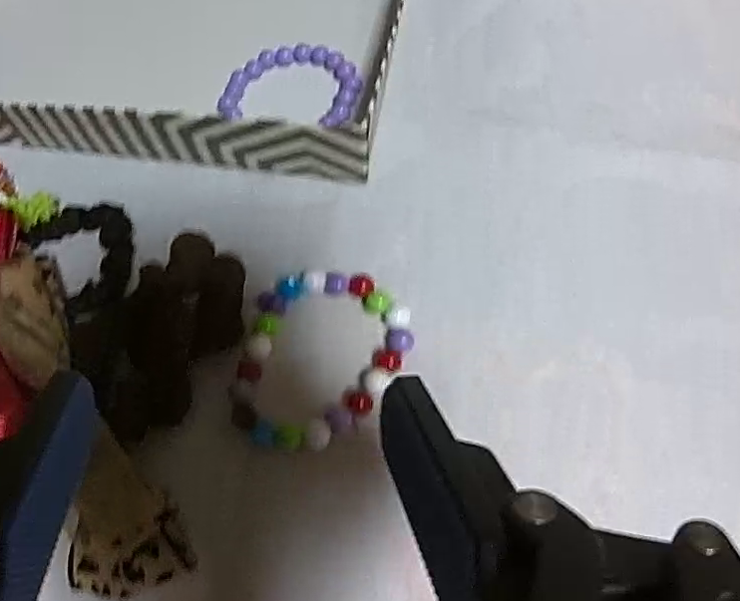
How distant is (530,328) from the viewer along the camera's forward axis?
226 millimetres

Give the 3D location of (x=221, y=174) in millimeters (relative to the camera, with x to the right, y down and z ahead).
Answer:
(-65, -55, 260)

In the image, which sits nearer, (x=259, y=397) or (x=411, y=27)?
(x=259, y=397)

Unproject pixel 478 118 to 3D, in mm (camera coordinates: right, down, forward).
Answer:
(52, -82, 270)

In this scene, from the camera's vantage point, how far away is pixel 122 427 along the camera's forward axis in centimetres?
19.9

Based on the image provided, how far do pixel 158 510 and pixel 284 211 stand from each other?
0.133m

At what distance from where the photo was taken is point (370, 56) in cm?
28.7

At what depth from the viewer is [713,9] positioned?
30.7cm

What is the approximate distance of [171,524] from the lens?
0.189 metres

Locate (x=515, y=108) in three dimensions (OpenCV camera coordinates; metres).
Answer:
(0.071, -0.087, 0.273)

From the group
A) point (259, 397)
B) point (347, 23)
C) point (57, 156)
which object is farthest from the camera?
point (347, 23)

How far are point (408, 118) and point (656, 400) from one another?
163 millimetres

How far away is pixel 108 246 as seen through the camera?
231 mm

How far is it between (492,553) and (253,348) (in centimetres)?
15.6

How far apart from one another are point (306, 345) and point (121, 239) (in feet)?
0.285

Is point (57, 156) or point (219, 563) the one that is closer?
point (219, 563)

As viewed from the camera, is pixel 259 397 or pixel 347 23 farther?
pixel 347 23

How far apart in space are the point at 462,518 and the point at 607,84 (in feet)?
0.862

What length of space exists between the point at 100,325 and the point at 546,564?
0.626 feet

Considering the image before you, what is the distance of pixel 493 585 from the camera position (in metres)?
0.075

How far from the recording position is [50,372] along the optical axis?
0.619ft

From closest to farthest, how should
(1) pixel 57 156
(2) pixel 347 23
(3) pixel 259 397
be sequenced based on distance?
(3) pixel 259 397, (1) pixel 57 156, (2) pixel 347 23

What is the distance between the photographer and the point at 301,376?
0.220 metres
